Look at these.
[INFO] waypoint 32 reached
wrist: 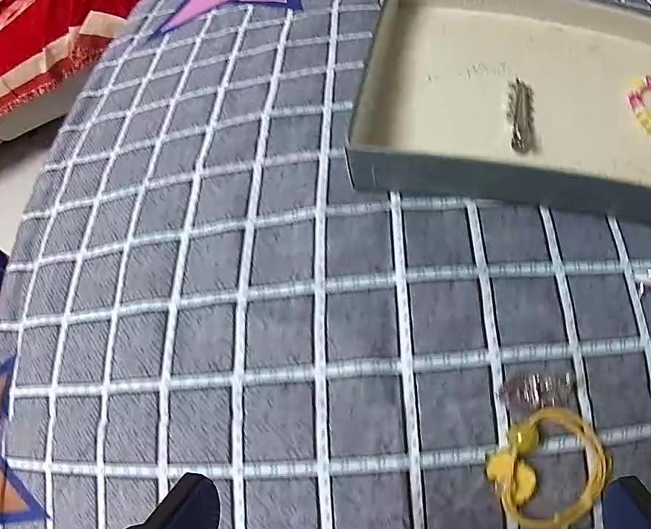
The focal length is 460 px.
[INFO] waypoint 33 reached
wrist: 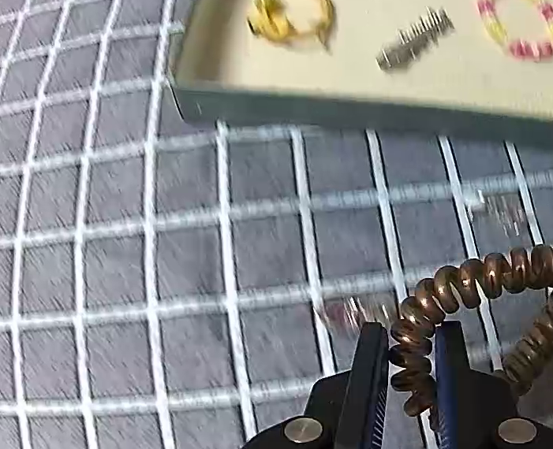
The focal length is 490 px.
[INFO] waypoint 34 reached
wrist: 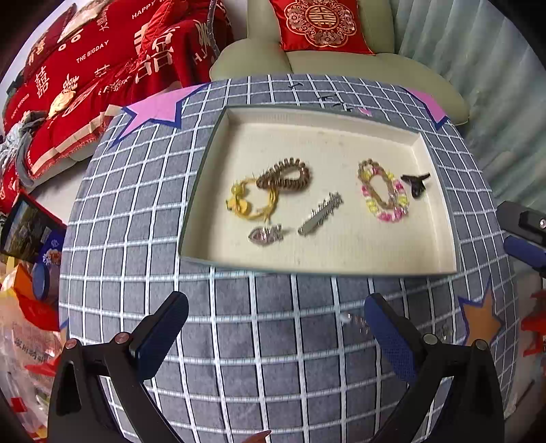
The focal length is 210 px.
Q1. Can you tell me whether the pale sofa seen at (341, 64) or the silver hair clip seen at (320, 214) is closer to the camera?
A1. the silver hair clip

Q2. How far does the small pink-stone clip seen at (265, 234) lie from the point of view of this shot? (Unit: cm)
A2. roughly 20.6 cm

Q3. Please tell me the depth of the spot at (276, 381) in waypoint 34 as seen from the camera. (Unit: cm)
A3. roughly 16.1 cm

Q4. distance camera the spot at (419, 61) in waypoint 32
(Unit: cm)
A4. roughly 29.3 cm

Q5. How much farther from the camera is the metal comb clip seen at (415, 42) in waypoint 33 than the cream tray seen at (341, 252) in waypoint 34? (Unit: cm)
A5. 6.1 cm

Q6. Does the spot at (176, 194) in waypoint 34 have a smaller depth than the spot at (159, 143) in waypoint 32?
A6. yes

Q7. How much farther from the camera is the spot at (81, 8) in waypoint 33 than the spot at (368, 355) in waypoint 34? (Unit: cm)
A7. 12.8 cm

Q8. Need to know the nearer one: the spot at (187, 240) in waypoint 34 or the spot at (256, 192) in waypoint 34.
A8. the spot at (187, 240) in waypoint 34

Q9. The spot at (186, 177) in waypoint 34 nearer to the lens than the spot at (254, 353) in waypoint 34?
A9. no

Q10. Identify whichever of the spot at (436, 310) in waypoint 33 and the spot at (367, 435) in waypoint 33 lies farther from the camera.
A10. the spot at (436, 310) in waypoint 33

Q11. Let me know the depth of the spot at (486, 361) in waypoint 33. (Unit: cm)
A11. roughly 20.6 cm

